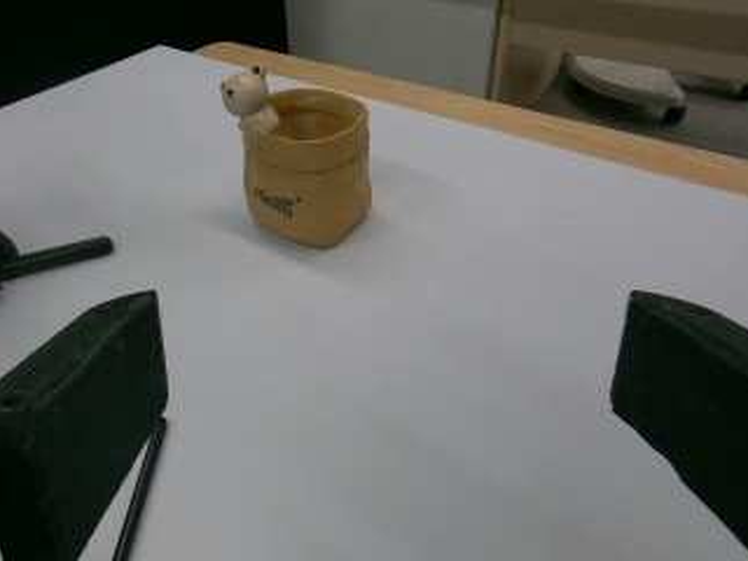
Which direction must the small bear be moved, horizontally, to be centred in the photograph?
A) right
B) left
A

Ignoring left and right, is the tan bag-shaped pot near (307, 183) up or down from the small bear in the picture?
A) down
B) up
A

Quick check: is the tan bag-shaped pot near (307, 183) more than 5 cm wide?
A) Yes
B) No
A

